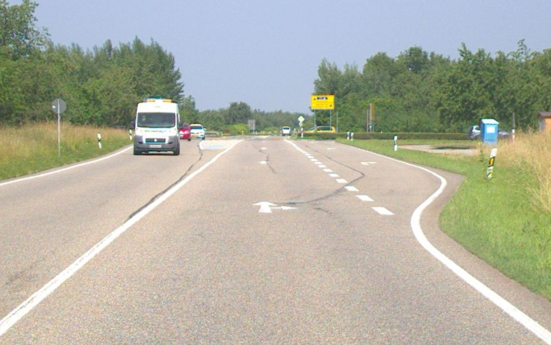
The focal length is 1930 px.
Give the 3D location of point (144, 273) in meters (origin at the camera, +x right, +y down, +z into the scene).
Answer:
(-1.29, 0.99, 18.92)

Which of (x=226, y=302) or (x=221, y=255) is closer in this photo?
(x=226, y=302)

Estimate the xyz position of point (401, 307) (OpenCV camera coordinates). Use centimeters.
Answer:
(106, 112, 1623)

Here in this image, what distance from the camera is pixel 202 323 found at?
14681 millimetres

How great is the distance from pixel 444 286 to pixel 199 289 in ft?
7.87

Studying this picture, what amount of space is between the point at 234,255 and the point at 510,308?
620 centimetres

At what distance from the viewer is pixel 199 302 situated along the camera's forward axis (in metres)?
16.3

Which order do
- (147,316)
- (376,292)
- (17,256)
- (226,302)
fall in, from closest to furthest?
1. (147,316)
2. (226,302)
3. (376,292)
4. (17,256)

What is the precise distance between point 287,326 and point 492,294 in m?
3.42

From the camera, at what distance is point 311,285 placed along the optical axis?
60.0 feet

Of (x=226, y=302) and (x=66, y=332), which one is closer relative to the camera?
(x=66, y=332)

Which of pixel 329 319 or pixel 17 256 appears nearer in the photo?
pixel 329 319

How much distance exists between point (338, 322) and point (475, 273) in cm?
532

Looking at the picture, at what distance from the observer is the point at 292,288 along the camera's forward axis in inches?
697

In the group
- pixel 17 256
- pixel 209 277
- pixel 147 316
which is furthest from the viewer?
pixel 17 256

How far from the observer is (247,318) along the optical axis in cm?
1504

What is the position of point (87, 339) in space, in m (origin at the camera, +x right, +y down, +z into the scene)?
(-1.31, 1.16, 13.53)

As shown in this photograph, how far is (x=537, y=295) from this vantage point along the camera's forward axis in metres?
17.6

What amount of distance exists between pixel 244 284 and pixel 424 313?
298cm

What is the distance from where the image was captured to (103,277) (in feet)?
61.3

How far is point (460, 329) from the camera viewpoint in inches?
570

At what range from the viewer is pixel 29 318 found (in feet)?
48.8

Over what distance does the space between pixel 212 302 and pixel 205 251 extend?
6138 mm
